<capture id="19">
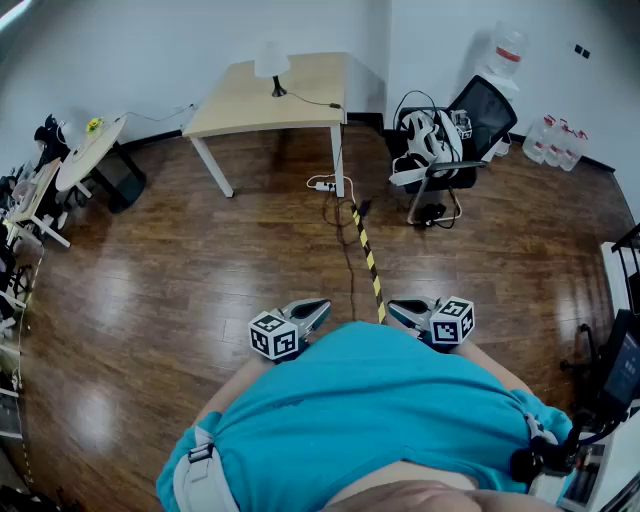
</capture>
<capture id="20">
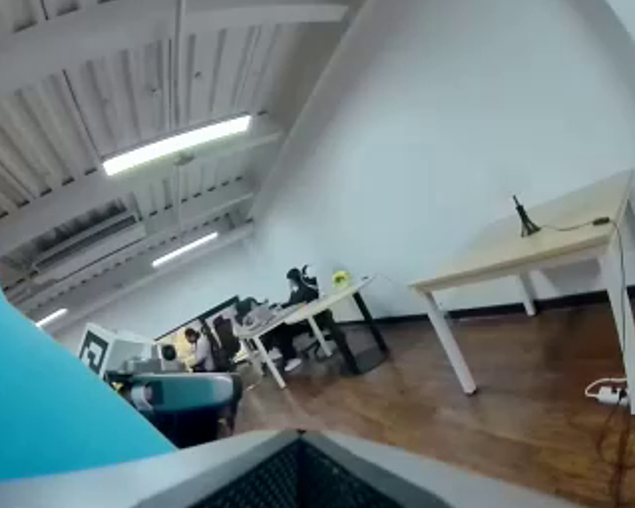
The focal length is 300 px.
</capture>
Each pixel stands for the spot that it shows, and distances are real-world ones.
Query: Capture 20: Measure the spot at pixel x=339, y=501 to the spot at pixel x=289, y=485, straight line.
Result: My estimate is 2.2 centimetres.
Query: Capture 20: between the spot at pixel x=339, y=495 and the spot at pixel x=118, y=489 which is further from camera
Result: The spot at pixel x=339, y=495 sits farther back.
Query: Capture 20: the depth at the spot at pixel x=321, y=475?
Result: The spot at pixel x=321, y=475 sits about 8.2 centimetres away.
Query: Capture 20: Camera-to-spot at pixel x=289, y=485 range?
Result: It's 8.7 centimetres away.
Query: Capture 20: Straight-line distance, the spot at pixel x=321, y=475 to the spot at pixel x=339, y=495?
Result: That's roughly 1.0 centimetres.
